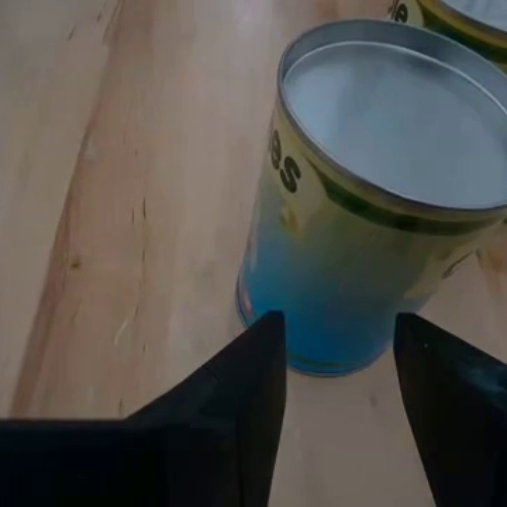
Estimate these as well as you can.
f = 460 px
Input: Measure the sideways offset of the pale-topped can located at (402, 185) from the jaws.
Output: right by 1.1 centimetres
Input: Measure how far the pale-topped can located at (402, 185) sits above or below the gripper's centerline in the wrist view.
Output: up by 3.6 centimetres
